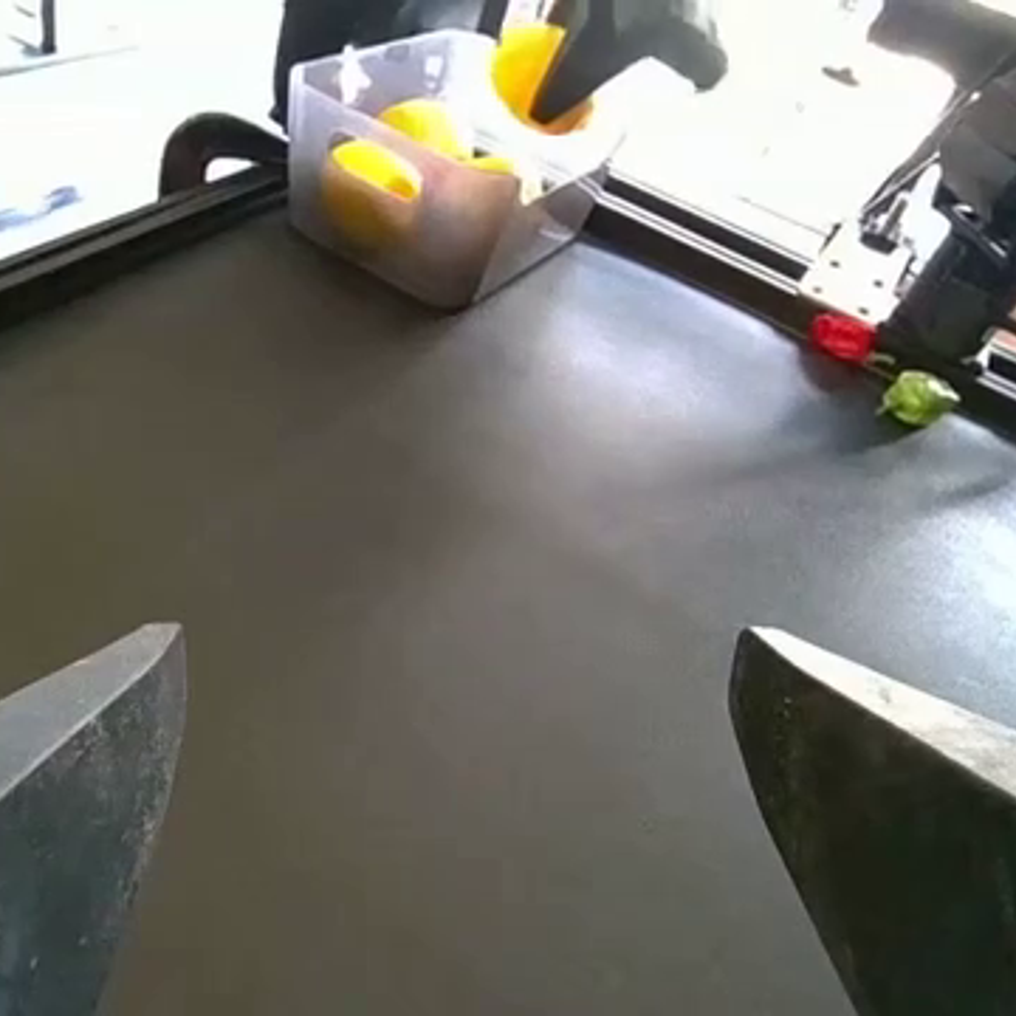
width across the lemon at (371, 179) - 6 centimeters.
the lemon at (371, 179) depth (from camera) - 47 centimeters.
